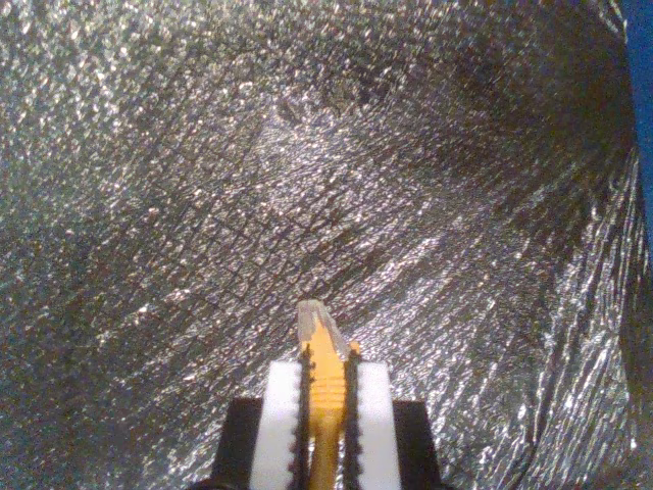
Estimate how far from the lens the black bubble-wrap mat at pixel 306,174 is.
approx. 29.3 centimeters
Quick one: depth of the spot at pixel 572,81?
approx. 30.7 centimeters
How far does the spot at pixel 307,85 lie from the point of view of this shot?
approx. 28.9 centimeters
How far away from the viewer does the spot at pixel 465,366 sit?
approx. 30.8 centimeters
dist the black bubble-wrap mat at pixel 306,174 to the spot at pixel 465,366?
approx. 12.3 centimeters
